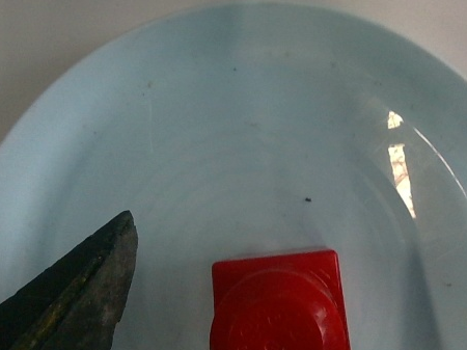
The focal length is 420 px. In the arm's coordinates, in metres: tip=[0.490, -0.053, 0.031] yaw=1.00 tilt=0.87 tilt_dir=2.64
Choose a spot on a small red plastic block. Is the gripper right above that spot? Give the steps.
Small red plastic block: pixel (281, 313)
Going straight down, the gripper lands at: (308, 239)
Gap right in the picture ~ -0.005 m
Gap up in the picture ~ -0.018 m
Picture right, in the arm's axes = (cos(yaw), sin(yaw)) = (cos(1.00), sin(1.00)) = (0.540, 0.841)
Picture up, in the arm's axes = (-sin(yaw), cos(yaw)) = (-0.841, 0.540)
Move = gap right * picture right + gap up * picture up = -0.005 * (0.540, 0.841) + (-0.018) * (-0.841, 0.540) = (0.012, -0.014) m
Goal = tip + move = (0.490, -0.053) + (0.012, -0.014) = (0.502, -0.067) m
Length of the move = sqrt(0.012**2 + (-0.014)**2) = 0.018 m
Lined up (within 0.02 m)? 0.018 < 0.02, so yes
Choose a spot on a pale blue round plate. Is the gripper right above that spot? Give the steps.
Pale blue round plate: pixel (244, 114)
Going straight down, the gripper lands at: (308, 239)
Gap right in the picture ~ -0.022 m
Gap up in the picture ~ 0.043 m
Picture right, in the arm's axes = (cos(yaw), sin(yaw)) = (cos(1.00), sin(1.00)) = (0.540, 0.841)
Picture up, in the arm's axes = (-sin(yaw), cos(yaw)) = (-0.841, 0.540)
Move = gap right * picture right + gap up * picture up = -0.022 * (0.540, 0.841) + 0.043 * (-0.841, 0.540) = (-0.048, 0.005) m
Goal = tip + move = (0.490, -0.053) + (-0.048, 0.005) = (0.442, -0.048) m
Length of the move = sqrt((-0.048)**2 + 0.005**2) = 0.048 m
Lined up (within 0.02 m)? 0.048 >= 0.02, so no
